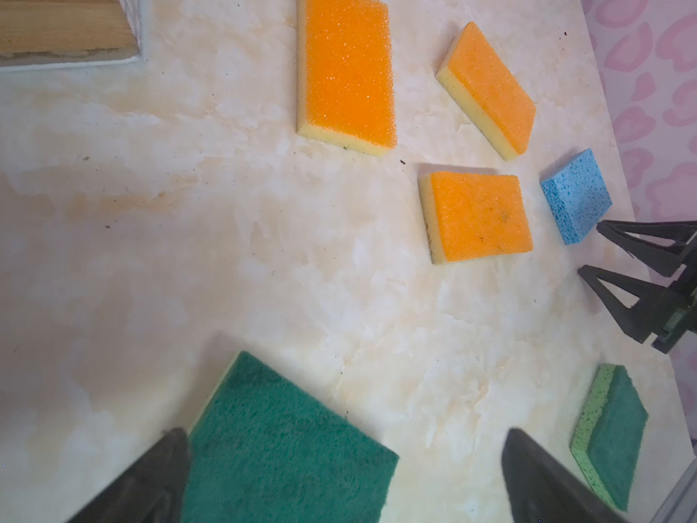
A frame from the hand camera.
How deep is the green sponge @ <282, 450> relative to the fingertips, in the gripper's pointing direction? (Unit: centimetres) roughly 4.6 cm
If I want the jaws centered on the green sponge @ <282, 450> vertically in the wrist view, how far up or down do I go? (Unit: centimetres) 6.6 cm down
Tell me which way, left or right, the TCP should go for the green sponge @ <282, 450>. left
